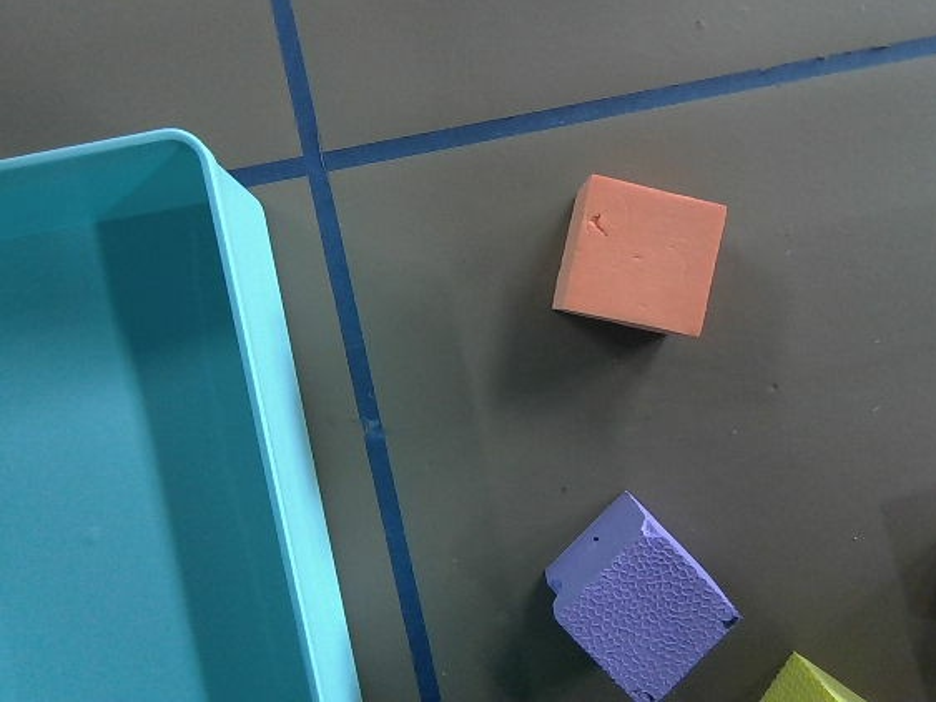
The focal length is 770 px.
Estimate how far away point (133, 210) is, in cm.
36.9
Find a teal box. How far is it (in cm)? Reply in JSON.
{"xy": [168, 573], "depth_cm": 37.9}
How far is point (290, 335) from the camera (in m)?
0.38
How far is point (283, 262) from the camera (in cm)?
38.4
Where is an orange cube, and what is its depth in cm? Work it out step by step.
Pixel: (640, 245)
Edge pixels: (625, 323), (655, 190)
Apparent size = sqrt((655 - 625)^2 + (323 - 190)^2) = 136 px
Physical size: about 6.0 cm
Depth = focal length * physical size / apparent size = 770 * 6.0 / 136 = 34.0 cm
